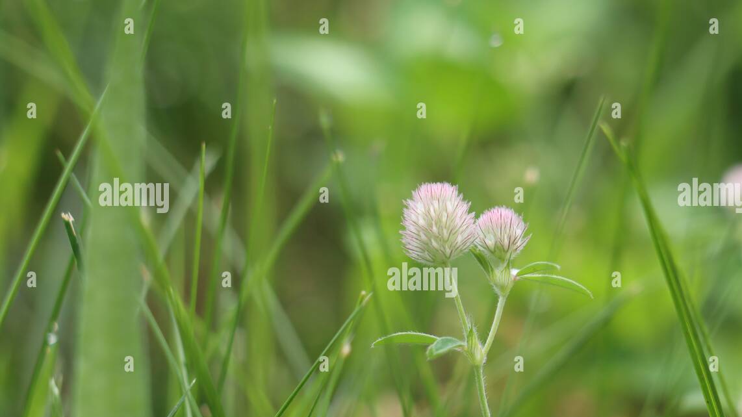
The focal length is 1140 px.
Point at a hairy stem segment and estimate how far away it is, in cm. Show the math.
Position in the image: (495, 323)
Endpoints: (484, 358), (503, 295)
Size in the image = sqrt((503 - 484)^2 + (358 - 295)^2) = 66 px
Physical size ≈ 1.1 cm
Depth = focal length * physical size / size in the image = 1140 * 1.1 / 66 = 19.0 cm
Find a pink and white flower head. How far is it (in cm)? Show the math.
Position in the image: (436, 224)
Endpoints: (435, 264), (439, 183)
Size in the image = sqrt((439 - 435)^2 + (264 - 183)^2) = 81 px
Physical size ≈ 1.3 cm
Depth = focal length * physical size / size in the image = 1140 * 1.3 / 81 = 18.3 cm
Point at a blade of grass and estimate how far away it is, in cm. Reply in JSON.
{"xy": [696, 351], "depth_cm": 20.7}
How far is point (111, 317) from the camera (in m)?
0.15
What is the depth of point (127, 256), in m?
0.15
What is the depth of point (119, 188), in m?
0.15
